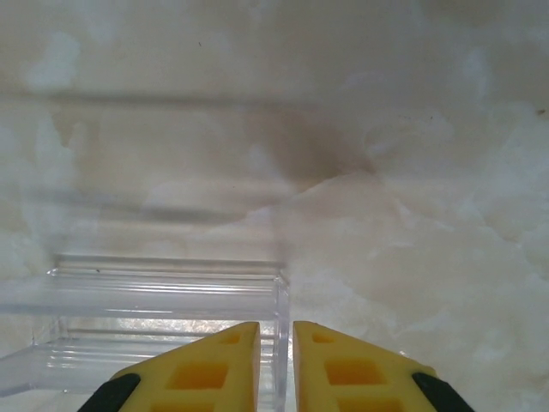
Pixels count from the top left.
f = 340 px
Report the depth value at the surface at [378, 281]. In cm, please.
14.5 cm
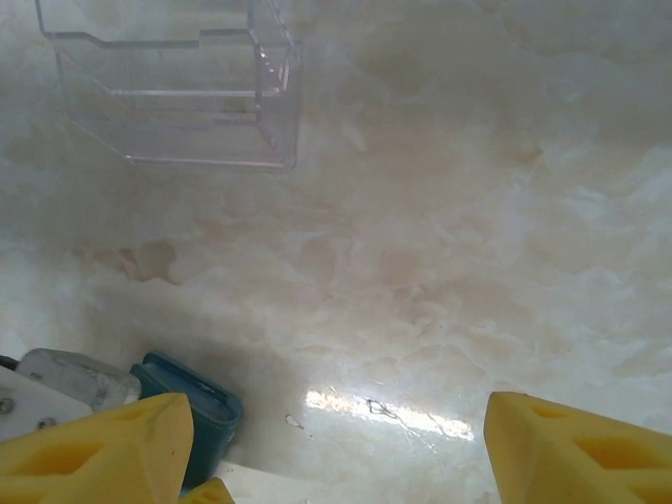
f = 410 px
Report the depth value at the surface at [280, 311]. In cm, please.
23.7 cm
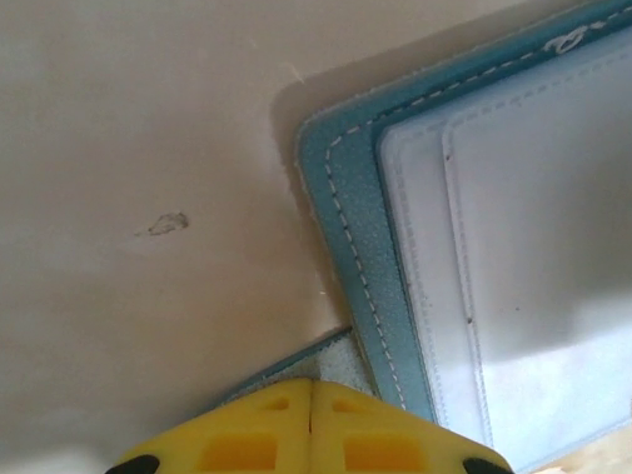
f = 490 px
Report the depth value at the surface at [412, 79]. In cm, please.
7.0 cm
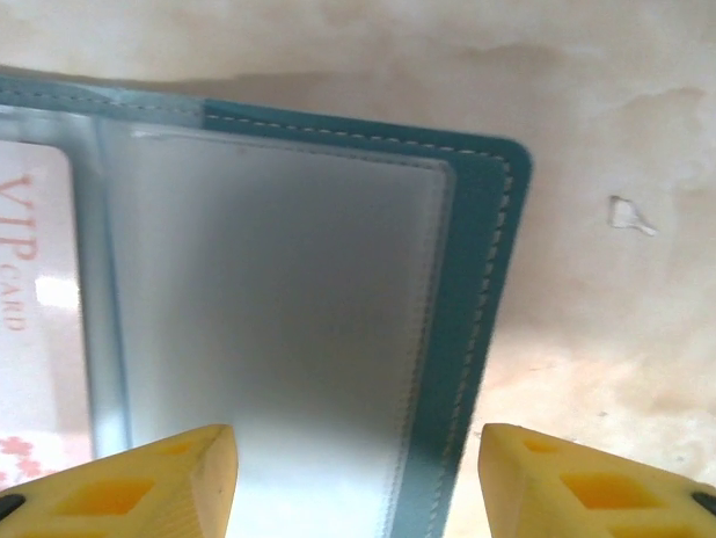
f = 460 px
Report the depth value at the surface at [370, 233]. In cm, please.
9.6 cm
